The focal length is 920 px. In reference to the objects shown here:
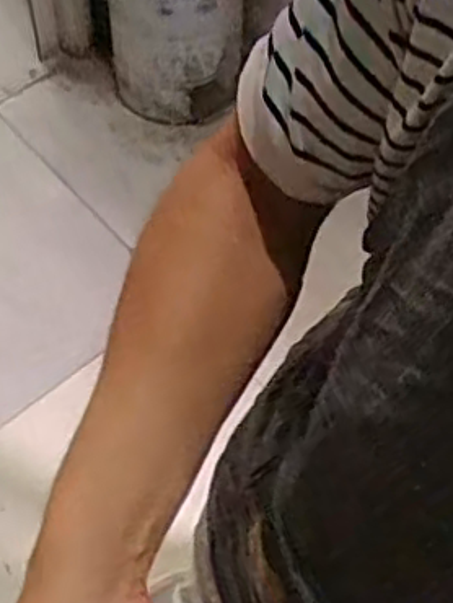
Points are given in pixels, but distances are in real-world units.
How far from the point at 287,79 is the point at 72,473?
19.8 centimetres

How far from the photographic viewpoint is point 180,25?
5.236 feet

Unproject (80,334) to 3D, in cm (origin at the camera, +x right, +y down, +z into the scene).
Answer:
(-29.4, 6.7, 184.9)

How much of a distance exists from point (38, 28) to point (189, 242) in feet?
5.609

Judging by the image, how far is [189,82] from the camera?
172.6 cm

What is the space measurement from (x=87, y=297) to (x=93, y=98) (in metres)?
0.424

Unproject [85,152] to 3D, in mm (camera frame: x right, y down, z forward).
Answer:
(-310, -328, 1998)

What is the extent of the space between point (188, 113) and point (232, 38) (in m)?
0.176

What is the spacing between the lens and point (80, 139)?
199.5 cm

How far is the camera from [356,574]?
433 mm

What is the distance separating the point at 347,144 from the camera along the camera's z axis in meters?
0.389

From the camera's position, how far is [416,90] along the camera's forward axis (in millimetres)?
338

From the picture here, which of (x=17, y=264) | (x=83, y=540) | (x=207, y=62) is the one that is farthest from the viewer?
(x=17, y=264)

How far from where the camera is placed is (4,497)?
58.92 inches

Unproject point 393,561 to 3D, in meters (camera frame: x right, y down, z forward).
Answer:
(0.070, 0.109, 0.405)

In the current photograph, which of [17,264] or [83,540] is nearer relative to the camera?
[83,540]

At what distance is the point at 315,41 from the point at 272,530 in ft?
0.856

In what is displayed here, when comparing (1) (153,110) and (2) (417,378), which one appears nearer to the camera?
(2) (417,378)

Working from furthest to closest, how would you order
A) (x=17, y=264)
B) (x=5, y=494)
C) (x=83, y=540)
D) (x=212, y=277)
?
(x=17, y=264), (x=5, y=494), (x=212, y=277), (x=83, y=540)

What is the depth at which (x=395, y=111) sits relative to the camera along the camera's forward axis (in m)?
0.350

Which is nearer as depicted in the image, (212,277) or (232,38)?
(212,277)

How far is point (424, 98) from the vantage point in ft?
1.074

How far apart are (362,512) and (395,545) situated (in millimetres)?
19
